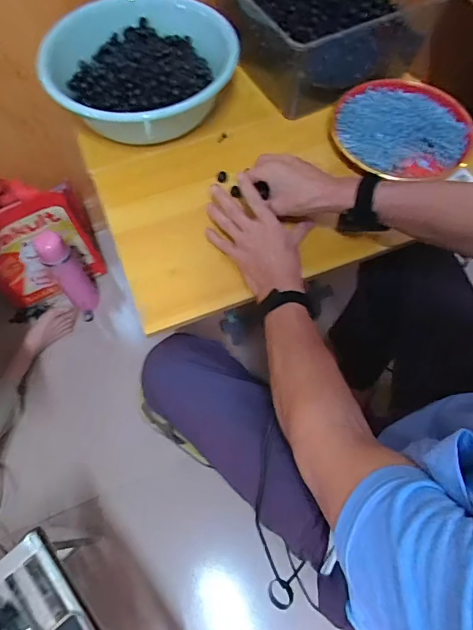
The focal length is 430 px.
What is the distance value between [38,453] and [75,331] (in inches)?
11.36

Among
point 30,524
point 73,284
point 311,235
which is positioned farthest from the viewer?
point 73,284

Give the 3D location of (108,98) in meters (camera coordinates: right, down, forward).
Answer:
(-0.198, -0.335, 0.650)

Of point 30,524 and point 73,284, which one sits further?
point 73,284

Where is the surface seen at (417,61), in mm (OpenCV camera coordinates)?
(300, -420, 710)

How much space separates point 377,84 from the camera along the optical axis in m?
0.647

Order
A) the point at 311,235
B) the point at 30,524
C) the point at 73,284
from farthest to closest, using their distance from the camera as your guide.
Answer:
1. the point at 73,284
2. the point at 30,524
3. the point at 311,235

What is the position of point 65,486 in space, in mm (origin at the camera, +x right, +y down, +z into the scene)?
(-381, 382, 954)

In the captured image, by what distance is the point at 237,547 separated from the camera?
912 mm

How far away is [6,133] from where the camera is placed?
837 mm

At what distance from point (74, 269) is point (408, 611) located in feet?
3.132

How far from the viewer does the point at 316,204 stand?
1.750 feet

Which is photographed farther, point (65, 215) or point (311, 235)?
point (65, 215)

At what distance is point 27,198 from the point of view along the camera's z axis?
2.851 ft

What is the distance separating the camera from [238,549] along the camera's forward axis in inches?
35.80

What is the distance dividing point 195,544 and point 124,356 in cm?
45.7

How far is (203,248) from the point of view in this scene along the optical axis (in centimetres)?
61.6

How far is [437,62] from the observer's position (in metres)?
0.729

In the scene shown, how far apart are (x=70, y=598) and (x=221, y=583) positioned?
0.381 m

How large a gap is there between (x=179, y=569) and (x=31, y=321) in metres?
0.678

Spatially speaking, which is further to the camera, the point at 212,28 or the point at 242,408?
the point at 212,28

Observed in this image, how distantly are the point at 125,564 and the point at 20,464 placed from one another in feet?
1.023

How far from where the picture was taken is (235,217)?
0.571 meters
